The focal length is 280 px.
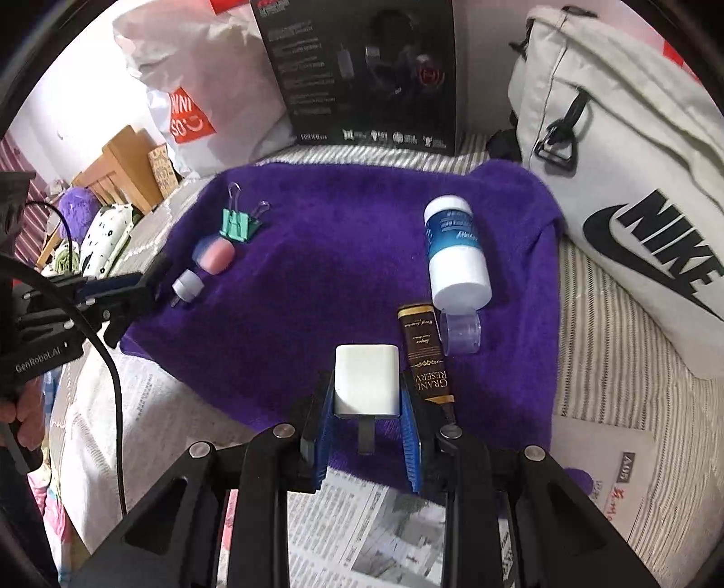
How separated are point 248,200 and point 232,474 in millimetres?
277

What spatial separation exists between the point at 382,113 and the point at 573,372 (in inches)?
11.88

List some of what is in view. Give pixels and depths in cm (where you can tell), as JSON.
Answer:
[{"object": "blue-and-white bottle", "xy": [455, 251], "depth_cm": 15.4}, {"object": "white charger block", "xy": [368, 379], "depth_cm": 10.6}, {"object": "clear cap", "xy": [462, 332]}, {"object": "black-and-gold tube", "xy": [426, 353], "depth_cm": 15.3}]

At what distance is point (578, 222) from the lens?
15.9 centimetres

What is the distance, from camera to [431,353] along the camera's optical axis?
153 millimetres

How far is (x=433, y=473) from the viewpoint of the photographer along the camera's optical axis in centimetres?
6.4

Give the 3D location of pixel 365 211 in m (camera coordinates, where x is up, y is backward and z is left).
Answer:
(0.082, -0.230, 0.002)

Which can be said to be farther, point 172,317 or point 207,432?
point 172,317

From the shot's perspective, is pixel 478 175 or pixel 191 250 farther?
pixel 191 250

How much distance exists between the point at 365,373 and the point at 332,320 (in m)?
0.083

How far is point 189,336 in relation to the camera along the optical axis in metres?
0.197

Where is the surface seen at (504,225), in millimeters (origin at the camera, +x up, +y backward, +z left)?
(62, -186, -103)

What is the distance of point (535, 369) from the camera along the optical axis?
123 mm

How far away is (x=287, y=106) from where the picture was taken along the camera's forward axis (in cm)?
27.6

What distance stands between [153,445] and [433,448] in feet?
0.743

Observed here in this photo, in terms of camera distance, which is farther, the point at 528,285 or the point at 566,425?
the point at 528,285

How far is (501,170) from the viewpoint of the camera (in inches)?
7.38

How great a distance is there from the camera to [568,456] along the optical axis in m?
0.115
